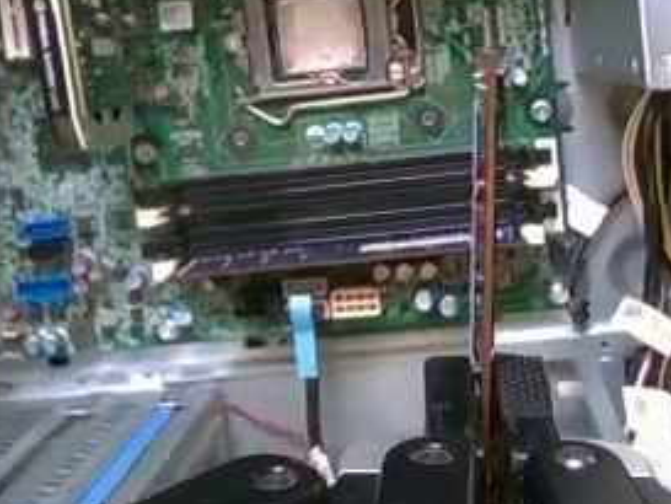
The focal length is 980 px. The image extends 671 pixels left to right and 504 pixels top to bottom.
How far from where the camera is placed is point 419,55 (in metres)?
0.368

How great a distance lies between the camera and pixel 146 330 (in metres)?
0.409

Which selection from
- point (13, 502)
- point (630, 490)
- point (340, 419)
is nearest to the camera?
point (630, 490)

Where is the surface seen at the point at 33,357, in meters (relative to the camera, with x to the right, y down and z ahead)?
(-0.126, 0.043, 0.425)

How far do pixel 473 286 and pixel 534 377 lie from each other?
0.132 ft

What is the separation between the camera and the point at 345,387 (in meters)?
0.421

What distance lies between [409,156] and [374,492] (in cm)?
26.4

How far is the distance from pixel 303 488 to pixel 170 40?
0.299 meters

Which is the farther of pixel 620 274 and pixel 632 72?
pixel 620 274

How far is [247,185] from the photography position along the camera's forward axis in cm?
38.5

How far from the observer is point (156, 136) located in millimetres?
392

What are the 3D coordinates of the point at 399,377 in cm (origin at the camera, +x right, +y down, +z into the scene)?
(2.7, 5.2, 41.7)

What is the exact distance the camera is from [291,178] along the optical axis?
0.383 m

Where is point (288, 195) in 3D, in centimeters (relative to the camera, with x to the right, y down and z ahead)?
(-1.8, -2.3, 38.4)

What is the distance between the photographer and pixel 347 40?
36.9 centimetres

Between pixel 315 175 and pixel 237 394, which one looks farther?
pixel 237 394

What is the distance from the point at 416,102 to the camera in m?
0.375

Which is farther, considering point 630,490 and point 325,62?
point 325,62

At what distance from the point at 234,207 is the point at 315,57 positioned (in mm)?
67

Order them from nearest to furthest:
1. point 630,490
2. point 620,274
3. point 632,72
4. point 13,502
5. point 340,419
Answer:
point 630,490 → point 632,72 → point 13,502 → point 620,274 → point 340,419

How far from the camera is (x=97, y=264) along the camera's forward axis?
1.316 feet

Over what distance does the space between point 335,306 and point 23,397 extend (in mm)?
144

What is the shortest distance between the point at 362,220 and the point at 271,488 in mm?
271
